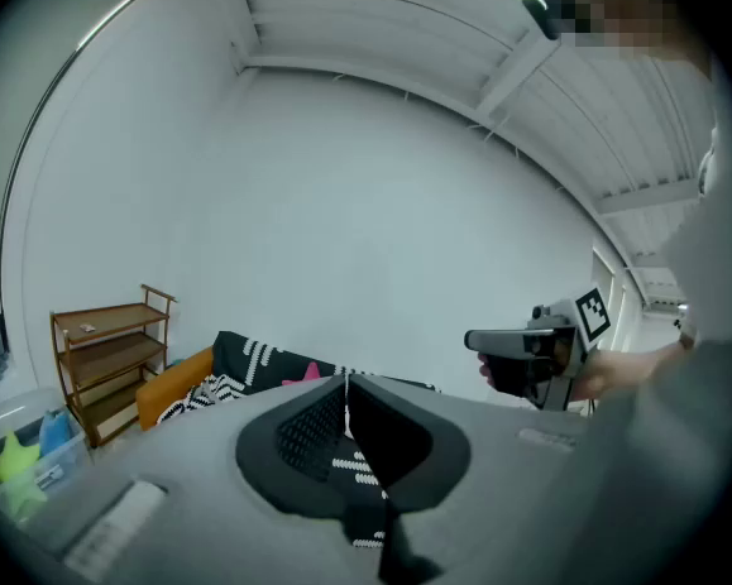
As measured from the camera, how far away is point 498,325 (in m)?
1.479

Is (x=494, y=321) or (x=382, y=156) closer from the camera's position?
(x=382, y=156)

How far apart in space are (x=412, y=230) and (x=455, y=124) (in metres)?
1.267

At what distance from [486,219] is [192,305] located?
239.6 centimetres

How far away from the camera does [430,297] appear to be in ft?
4.433

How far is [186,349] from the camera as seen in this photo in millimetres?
1051

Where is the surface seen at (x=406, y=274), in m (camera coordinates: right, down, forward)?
(0.282, -0.122, 1.314)

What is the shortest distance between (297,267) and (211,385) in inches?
36.49

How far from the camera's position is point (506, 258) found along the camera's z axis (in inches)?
58.25

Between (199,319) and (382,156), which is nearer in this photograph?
(199,319)

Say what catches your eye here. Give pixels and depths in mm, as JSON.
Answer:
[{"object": "blanket", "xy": [258, 363], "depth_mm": 1088}]

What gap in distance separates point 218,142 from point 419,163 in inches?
63.70

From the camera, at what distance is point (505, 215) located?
147.0 cm

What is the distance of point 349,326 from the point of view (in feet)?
4.112

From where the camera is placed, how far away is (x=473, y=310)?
1422mm

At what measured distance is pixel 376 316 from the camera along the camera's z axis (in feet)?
4.210

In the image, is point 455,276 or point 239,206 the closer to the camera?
point 239,206

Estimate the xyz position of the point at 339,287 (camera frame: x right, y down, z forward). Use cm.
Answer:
(-17.3, -3.3, 123.6)
